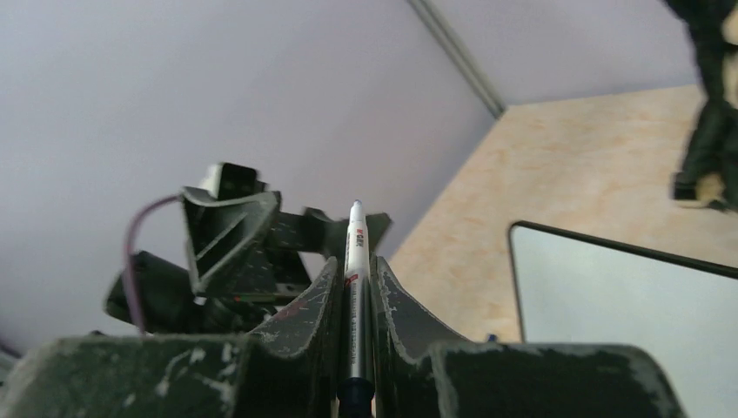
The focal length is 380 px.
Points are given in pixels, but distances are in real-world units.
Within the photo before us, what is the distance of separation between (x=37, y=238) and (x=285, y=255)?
1.880 feet

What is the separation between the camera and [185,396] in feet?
0.099

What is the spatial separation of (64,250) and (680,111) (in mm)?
1020

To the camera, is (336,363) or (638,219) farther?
(638,219)

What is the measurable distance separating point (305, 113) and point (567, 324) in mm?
613

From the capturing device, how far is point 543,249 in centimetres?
34.2

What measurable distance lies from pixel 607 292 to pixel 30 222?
81.9 centimetres

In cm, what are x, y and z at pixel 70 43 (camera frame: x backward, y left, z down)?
(-60.1, 48.4, -27.1)

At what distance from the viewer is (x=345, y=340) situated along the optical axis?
10.1 centimetres

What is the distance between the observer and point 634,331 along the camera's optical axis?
28.0 cm

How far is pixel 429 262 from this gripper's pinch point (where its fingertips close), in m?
0.609

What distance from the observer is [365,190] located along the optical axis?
2.808 feet

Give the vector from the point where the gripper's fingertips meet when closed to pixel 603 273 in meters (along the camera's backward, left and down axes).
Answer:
(-0.142, -0.186, 0.028)

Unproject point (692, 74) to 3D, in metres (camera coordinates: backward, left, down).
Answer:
(-0.566, -0.492, -0.209)

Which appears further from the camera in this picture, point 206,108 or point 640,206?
point 206,108

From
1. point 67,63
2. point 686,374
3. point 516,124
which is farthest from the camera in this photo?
point 516,124

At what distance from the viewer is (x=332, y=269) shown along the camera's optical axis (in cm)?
12.5

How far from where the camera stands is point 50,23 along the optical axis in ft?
1.927

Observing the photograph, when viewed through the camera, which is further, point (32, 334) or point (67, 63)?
point (32, 334)

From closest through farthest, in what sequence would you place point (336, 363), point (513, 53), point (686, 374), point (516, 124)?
point (336, 363), point (686, 374), point (513, 53), point (516, 124)

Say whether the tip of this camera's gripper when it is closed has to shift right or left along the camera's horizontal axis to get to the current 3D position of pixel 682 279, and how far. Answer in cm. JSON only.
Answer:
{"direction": "right", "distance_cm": 20.4}

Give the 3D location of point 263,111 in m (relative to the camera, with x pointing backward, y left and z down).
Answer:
(-0.739, 0.209, -0.198)

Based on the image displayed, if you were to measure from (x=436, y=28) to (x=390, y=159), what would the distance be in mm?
312

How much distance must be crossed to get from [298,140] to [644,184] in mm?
598

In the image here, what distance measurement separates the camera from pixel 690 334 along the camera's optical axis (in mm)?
243

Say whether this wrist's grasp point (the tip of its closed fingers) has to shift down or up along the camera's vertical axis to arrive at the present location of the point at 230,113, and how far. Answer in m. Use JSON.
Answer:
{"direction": "up", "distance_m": 0.207}

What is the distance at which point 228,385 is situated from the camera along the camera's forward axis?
0.108 ft
